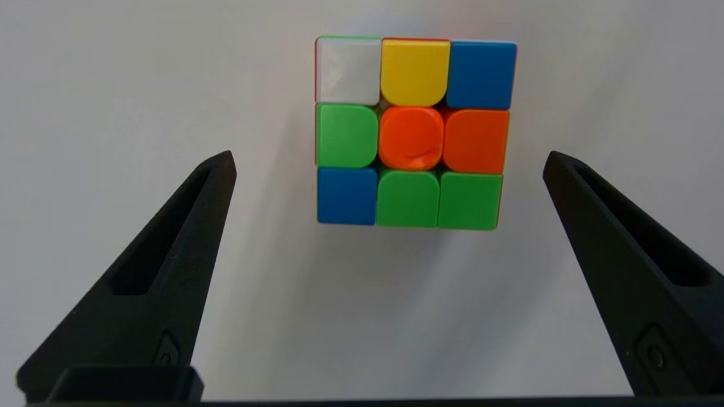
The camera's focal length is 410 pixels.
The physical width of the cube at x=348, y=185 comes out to 1.7 centimetres.
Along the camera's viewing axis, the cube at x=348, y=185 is 12.2 centimetres out.
